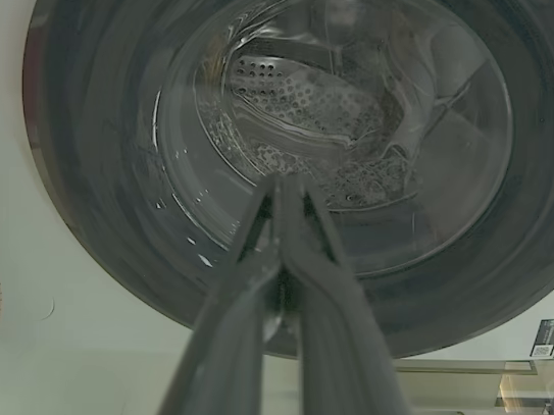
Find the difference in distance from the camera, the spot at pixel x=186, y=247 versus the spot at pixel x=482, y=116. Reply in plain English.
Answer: 0.115 metres, approximately.
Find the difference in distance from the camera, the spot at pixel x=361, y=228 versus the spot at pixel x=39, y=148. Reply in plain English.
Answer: 0.101 metres, approximately.
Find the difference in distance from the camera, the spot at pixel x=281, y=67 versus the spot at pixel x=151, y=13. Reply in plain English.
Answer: 0.071 metres, approximately.
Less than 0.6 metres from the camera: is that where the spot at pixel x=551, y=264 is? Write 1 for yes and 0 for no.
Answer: 1
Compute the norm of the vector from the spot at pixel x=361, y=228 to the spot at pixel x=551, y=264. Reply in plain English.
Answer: Around 0.172 metres, point to point.
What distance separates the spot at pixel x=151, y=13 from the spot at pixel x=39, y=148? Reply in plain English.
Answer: roughly 0.149 metres
